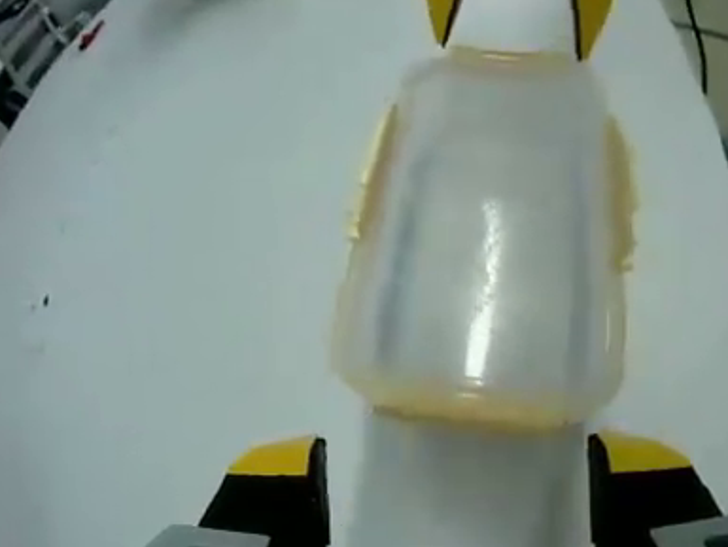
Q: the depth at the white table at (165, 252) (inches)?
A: approximately 11.3 inches
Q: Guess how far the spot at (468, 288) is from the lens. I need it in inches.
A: approximately 8.5 inches
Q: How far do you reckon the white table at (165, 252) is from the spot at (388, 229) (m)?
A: approximately 0.177 metres
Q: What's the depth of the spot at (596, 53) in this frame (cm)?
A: approximately 26.2 centimetres
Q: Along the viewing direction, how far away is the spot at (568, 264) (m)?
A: approximately 0.205 metres
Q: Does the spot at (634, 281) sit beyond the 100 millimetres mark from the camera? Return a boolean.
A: true
